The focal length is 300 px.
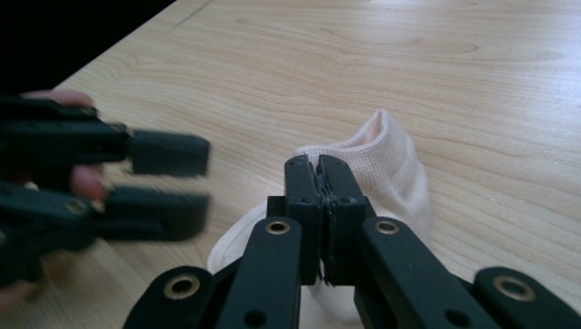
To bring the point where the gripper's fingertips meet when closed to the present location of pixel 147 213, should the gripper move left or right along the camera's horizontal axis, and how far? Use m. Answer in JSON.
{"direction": "left", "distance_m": 0.064}

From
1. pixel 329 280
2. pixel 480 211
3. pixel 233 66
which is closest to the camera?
pixel 329 280

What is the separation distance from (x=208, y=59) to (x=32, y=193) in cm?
23.9

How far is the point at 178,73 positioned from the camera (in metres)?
0.310

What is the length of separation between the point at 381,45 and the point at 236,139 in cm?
14.6

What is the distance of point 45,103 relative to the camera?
14.7 centimetres

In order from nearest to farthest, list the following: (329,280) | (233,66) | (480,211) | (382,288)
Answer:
(382,288)
(329,280)
(480,211)
(233,66)

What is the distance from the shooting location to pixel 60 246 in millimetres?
103

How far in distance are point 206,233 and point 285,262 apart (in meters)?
0.132

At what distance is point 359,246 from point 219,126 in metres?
0.188

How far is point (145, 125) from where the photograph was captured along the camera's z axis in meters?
0.268

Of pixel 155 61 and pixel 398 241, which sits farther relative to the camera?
pixel 155 61

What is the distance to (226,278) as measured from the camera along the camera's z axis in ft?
0.207

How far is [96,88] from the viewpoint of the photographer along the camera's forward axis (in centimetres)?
33.7

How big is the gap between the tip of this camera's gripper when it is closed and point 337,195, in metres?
0.031

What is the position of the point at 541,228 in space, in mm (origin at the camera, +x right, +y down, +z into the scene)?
(117, 29, 136)

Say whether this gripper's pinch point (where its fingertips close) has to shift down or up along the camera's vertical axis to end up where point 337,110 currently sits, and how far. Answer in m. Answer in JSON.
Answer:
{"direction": "up", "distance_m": 0.048}

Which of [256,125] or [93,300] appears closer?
[93,300]

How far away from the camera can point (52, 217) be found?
10.1 cm

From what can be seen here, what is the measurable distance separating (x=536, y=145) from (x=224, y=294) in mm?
183

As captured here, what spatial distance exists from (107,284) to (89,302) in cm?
1.2

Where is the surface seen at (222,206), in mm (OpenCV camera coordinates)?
(-43, 26, 190)

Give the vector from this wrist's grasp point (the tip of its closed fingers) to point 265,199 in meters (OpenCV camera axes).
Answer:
(-0.024, 0.013, 0.073)

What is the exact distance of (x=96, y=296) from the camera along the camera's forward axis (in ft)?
0.566

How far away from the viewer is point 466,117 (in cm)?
18.5

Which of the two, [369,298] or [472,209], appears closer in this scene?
[369,298]

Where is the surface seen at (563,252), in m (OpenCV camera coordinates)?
(0.119, 0.038, 0.128)
